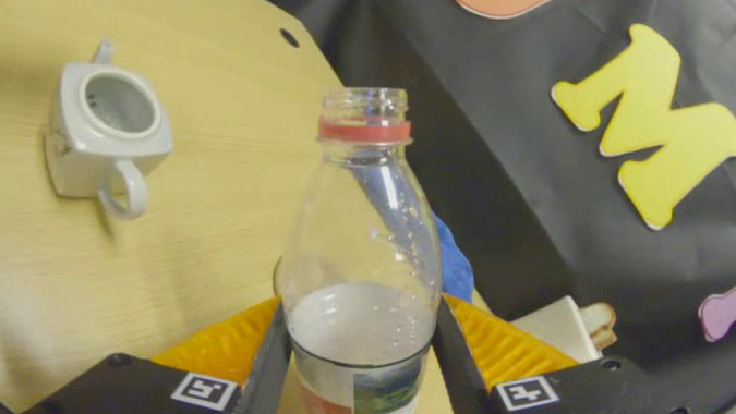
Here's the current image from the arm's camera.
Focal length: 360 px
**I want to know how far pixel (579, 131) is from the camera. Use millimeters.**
602

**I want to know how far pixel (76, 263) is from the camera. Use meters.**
0.134

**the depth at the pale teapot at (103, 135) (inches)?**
5.0

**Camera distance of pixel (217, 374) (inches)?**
3.3

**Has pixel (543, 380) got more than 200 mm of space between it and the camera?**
No.

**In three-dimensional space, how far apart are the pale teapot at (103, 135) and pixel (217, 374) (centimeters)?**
12.7

